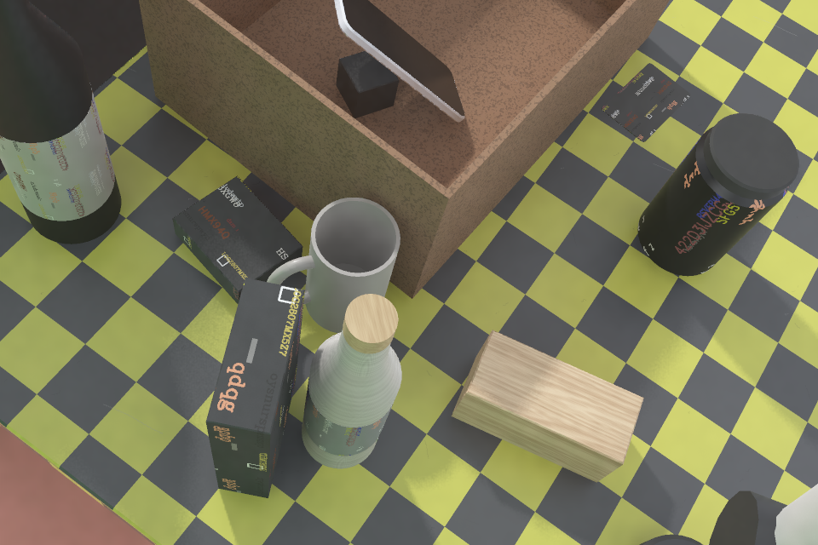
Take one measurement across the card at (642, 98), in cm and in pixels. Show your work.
Physical size: about 5.2 cm
Opposite edges: (628, 84), (664, 120)
Size in pixels = sqrt((664 - 628)^2 + (120 - 84)^2) = 51 px
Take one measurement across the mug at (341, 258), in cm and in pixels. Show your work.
Physical size: about 7.1 cm
Opposite edges: (311, 235), (385, 292)
Size in pixels = sqrt((385 - 311)^2 + (292 - 235)^2) = 93 px
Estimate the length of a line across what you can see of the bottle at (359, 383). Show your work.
Physical size: about 5.8 cm
Opposite edges: (311, 363), (395, 398)
Size in pixels = sqrt((395 - 311)^2 + (398 - 363)^2) = 91 px
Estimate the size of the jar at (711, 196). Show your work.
Physical size: about 15.9 cm
Opposite edges: (650, 258), (781, 127)
Size in pixels = sqrt((781 - 650)^2 + (258 - 127)^2) = 185 px
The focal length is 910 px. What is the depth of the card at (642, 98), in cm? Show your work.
Distance = focal length * physical size / size in pixels = 910 * 5.2 / 51 = 92.8 cm
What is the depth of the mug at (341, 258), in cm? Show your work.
Distance = focal length * physical size / size in pixels = 910 * 7.1 / 93 = 69.5 cm
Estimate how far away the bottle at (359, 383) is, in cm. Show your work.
Distance = focal length * physical size / size in pixels = 910 * 5.8 / 91 = 58.0 cm
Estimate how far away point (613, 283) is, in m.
0.809
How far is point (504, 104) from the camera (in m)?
0.874
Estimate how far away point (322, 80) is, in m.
0.855
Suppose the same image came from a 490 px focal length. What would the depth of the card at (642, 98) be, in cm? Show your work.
Distance = focal length * physical size / size in pixels = 490 * 5.2 / 51 = 50.0 cm
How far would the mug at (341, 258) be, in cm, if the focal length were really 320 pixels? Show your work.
Distance = focal length * physical size / size in pixels = 320 * 7.1 / 93 = 24.4 cm
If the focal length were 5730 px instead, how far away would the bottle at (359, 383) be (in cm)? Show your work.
Distance = focal length * physical size / size in pixels = 5730 * 5.8 / 91 = 365.2 cm
